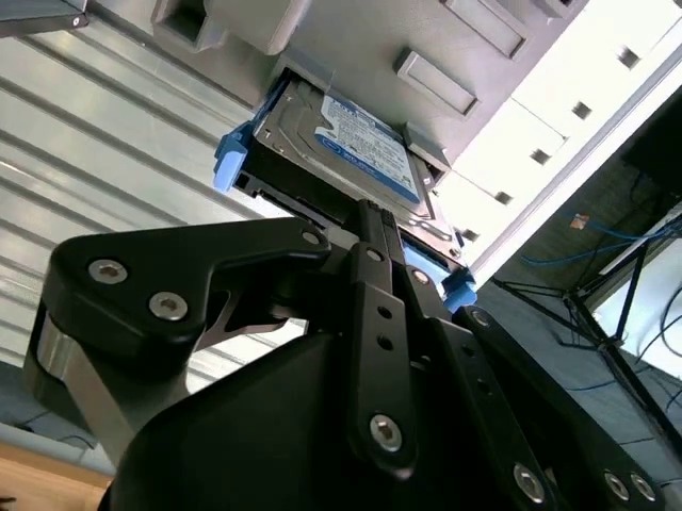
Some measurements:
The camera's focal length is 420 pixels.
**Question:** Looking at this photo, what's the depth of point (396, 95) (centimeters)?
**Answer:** 28.1 centimeters

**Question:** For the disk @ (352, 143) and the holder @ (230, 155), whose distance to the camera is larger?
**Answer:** The disk

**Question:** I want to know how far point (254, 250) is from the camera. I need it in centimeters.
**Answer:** 9.9 centimeters

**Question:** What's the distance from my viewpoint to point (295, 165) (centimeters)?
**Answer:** 15.5 centimeters

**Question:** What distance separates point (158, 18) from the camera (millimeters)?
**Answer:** 228 millimeters

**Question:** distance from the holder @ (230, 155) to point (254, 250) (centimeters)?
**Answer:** 5.8 centimeters

